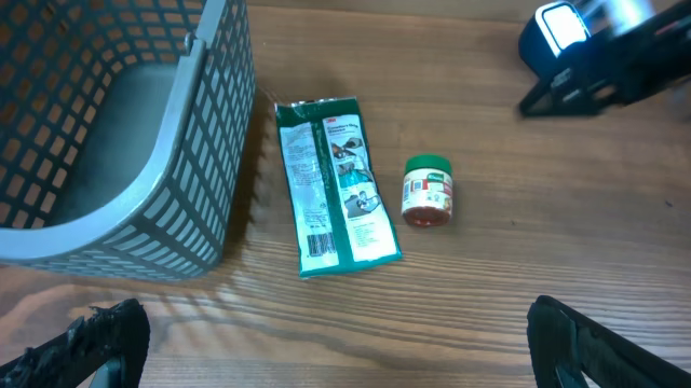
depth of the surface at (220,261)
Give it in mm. 473 mm
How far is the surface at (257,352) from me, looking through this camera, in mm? 425 mm
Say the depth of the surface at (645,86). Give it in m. 0.287 m
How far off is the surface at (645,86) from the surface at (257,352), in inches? 18.7 in
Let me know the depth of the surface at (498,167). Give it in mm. 552 mm
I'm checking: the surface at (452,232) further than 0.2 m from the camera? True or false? True
